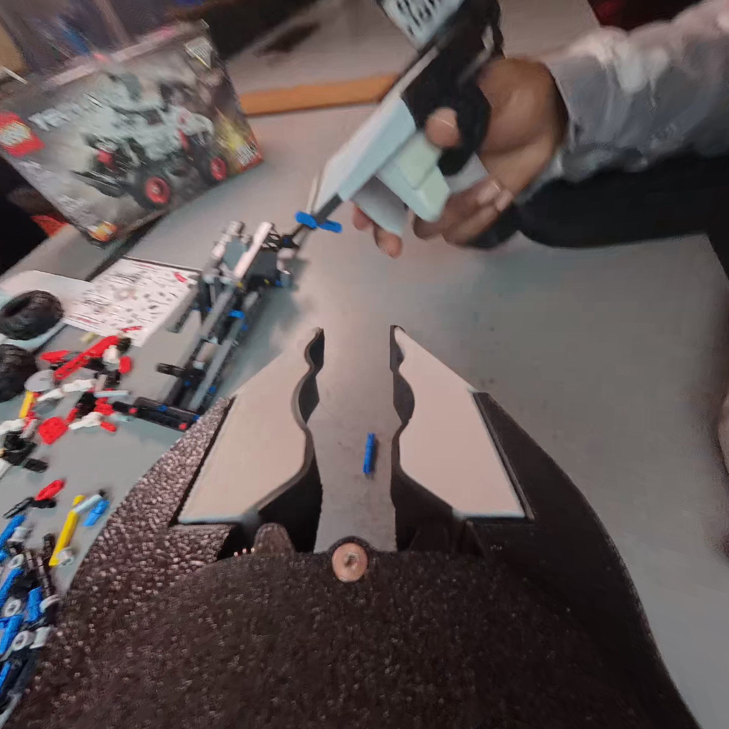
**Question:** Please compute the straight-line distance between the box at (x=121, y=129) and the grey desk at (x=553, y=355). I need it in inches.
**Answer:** Close to 19.9 in.

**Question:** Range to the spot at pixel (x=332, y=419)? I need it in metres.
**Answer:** Depth: 0.210 m.

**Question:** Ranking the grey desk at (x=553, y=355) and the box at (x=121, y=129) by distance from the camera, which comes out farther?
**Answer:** That's the box.

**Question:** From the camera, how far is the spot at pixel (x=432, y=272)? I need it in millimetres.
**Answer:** Close to 273 mm.

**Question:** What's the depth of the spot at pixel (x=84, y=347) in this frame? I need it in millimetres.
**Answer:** It's roughly 297 mm from the lens.

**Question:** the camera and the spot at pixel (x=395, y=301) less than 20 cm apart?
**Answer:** nope

